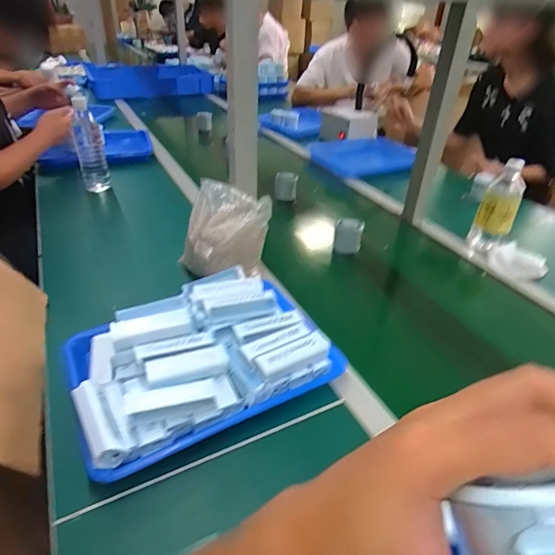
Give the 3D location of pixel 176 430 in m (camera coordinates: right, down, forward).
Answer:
(-0.116, 0.176, 0.477)

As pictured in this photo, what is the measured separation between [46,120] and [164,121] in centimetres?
78.4

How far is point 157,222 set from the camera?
1.42m

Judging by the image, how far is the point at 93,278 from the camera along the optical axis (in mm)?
1430

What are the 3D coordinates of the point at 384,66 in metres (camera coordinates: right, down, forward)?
(0.490, -0.964, 1.888)

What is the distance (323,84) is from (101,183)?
50.54 inches

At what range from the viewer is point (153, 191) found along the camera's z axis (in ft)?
4.45

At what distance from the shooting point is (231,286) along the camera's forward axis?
2.039 ft

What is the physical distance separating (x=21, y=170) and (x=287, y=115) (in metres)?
0.96

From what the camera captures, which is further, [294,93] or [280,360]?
[294,93]

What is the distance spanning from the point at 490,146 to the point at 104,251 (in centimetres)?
142.9

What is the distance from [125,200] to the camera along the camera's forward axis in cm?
135.1

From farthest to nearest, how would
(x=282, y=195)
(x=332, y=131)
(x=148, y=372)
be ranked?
(x=332, y=131), (x=282, y=195), (x=148, y=372)

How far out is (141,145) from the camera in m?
1.52

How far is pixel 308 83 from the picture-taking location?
195.9cm

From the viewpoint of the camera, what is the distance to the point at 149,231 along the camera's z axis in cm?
143.0

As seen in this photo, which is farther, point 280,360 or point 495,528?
point 280,360

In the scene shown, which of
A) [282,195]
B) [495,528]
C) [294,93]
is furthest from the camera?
[294,93]

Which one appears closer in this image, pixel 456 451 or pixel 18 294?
pixel 456 451

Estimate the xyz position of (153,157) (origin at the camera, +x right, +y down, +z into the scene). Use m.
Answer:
(-0.382, -0.372, 1.274)

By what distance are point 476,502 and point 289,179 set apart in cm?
97.0

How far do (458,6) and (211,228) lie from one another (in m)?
0.60

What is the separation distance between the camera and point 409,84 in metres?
1.63
